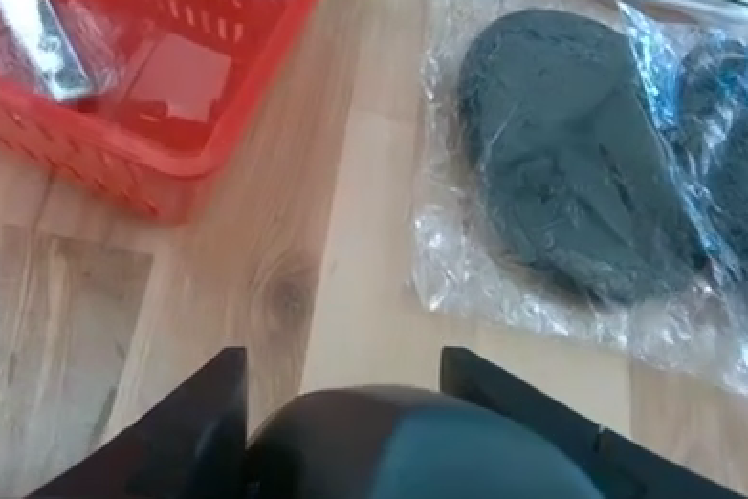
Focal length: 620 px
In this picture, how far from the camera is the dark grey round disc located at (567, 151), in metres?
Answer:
about 0.177 m
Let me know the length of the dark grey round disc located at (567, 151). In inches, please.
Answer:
about 3.7 in
